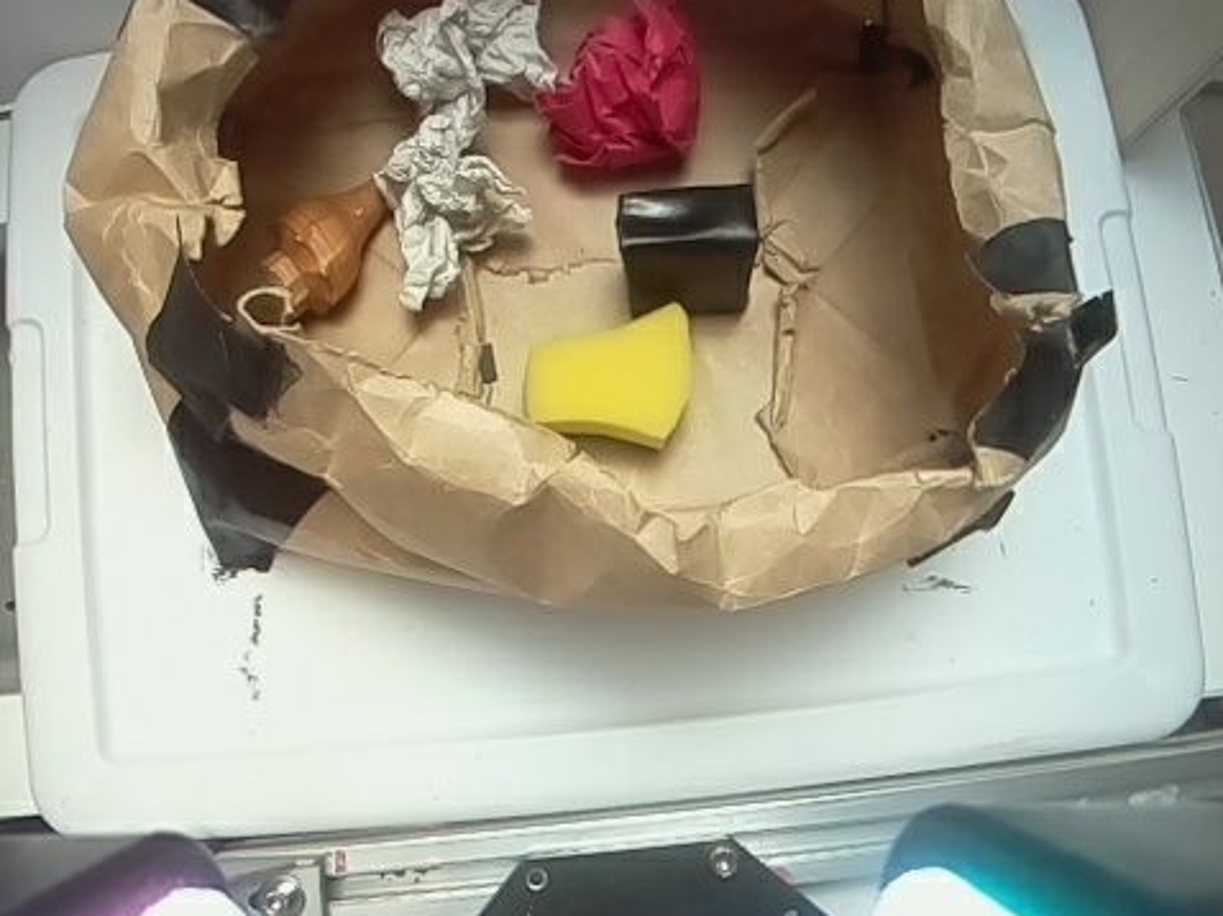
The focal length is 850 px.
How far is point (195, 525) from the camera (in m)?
0.294
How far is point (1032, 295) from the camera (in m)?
0.189
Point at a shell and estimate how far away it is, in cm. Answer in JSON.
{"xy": [310, 252], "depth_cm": 27.6}
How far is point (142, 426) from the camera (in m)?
0.298
